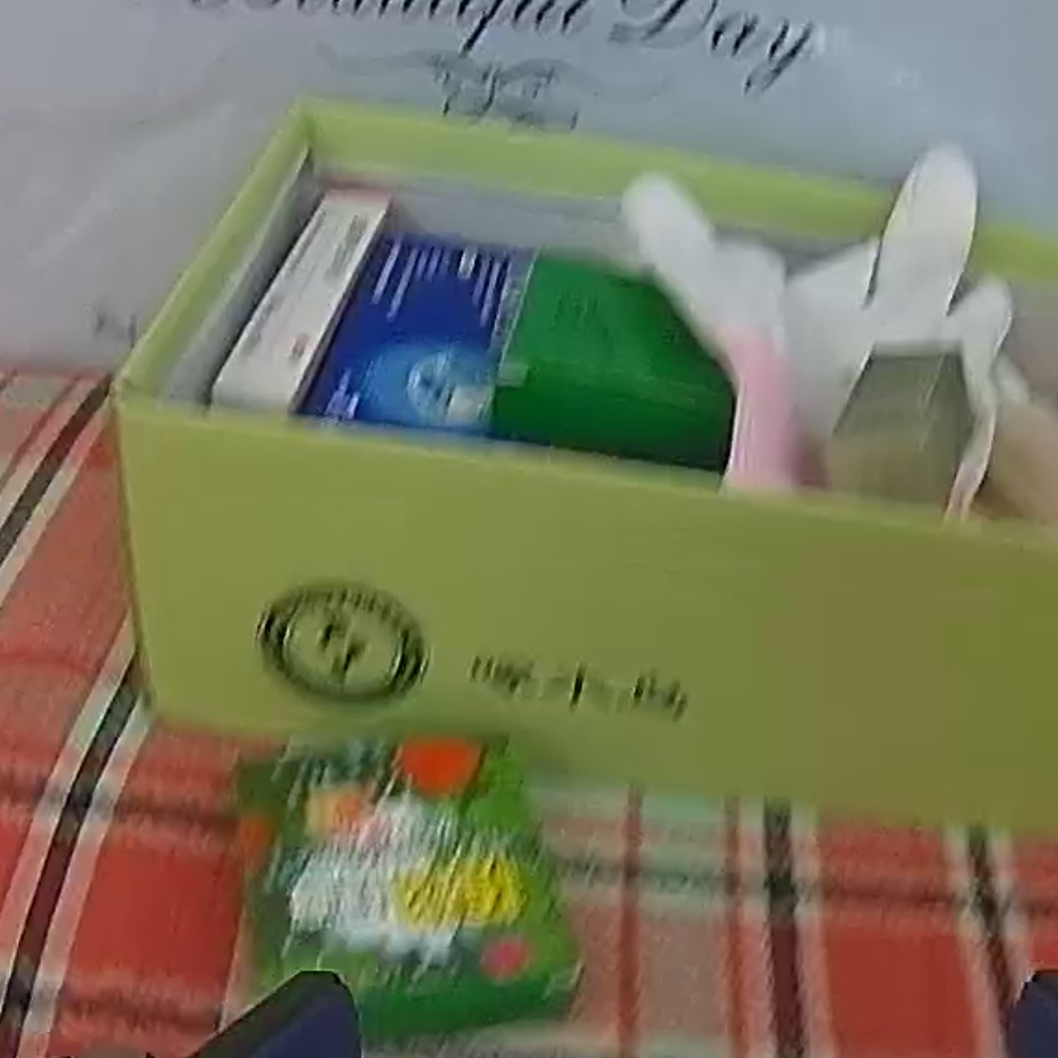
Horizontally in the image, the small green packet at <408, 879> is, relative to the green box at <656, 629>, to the left.
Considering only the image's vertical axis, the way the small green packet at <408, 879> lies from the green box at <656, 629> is down.
